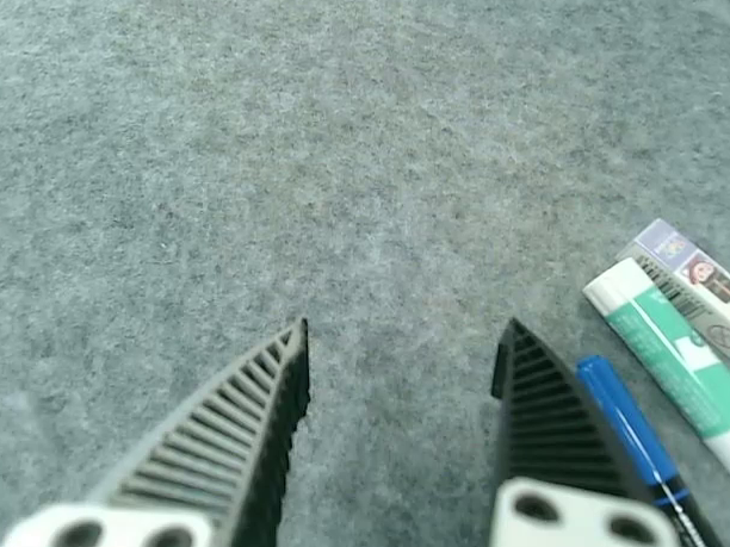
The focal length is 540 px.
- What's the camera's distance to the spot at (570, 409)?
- approximately 10.2 cm
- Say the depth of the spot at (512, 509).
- approximately 7.7 cm
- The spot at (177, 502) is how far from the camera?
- approximately 8.0 cm
